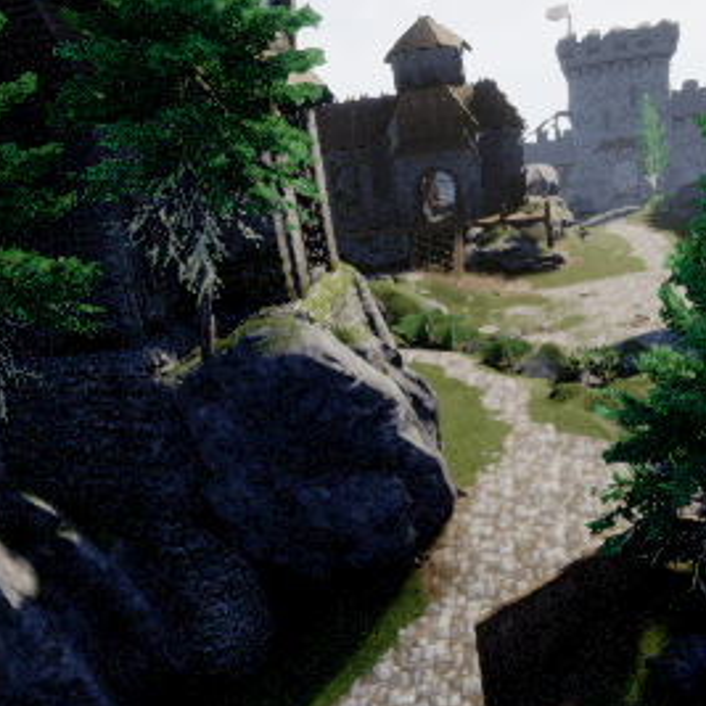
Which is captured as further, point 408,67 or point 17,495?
point 408,67

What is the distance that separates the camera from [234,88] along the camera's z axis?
17.2 m

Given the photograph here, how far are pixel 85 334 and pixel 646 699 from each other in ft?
50.6

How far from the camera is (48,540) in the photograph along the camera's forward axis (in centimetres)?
1939

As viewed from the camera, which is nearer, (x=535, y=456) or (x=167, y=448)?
(x=167, y=448)

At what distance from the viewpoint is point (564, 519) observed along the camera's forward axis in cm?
2131

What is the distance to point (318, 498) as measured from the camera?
1894 centimetres

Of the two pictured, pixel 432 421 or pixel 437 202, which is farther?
pixel 437 202

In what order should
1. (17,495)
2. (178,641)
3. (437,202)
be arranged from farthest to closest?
(437,202) → (178,641) → (17,495)

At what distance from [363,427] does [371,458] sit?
894 millimetres

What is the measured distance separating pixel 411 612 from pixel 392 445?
397cm

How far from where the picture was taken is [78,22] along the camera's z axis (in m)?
16.9

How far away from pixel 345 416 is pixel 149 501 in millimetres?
5601

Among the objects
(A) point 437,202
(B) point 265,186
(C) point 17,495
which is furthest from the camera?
(A) point 437,202

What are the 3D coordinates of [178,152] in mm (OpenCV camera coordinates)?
(-3237, -3745, 16534)

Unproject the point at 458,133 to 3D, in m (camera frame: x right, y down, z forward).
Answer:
(7.45, -14.93, 58.74)

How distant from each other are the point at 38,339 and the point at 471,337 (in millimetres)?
20012

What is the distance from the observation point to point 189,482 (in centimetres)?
1962

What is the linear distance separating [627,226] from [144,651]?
63.6 m

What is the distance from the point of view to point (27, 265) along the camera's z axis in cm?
1724

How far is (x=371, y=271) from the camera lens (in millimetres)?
56891

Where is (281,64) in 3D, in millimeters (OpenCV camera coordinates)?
(-1263, -5286, 16142)

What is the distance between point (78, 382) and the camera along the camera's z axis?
2129 cm
